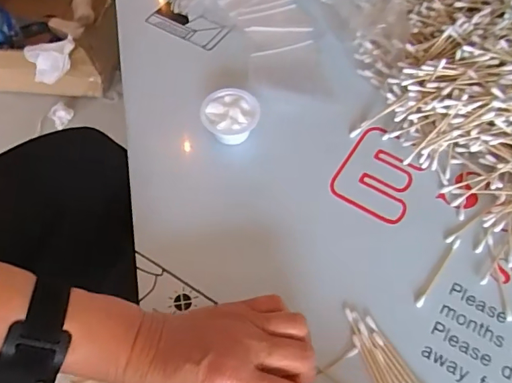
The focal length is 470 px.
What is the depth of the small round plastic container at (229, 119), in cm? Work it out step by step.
Edges: (199, 114), (260, 114)
True span: about 5.8 cm
Span in the image = 260 - 199 = 61 px
Distance = focal length * true span / span in the image = 470 * 5.8 / 61 = 44.7 cm
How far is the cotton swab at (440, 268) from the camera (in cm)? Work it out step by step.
Edges: (458, 238), (417, 307)
True span: about 6.5 cm
Span in the image = sqrt((458 - 417)^2 + (307 - 238)^2) = 80 px
Distance = focal length * true span / span in the image = 470 * 6.5 / 80 = 38.2 cm
